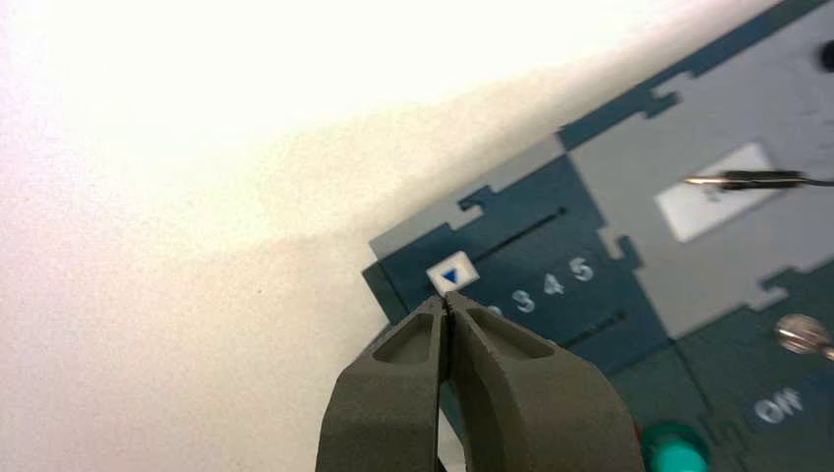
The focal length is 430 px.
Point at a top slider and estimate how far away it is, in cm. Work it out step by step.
Location: (441, 278)
Edges: (434, 285), (471, 263)
Apparent span = sqrt((471 - 434)**2 + (285 - 263)**2) = 43 px
Physical span ~ 2.0 cm
Depth = focal length * physical span / apparent span = 430 * 2.0 / 43 = 20.0 cm
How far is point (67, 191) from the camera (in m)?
0.299
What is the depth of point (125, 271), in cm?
30.1
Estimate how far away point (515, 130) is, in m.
0.276
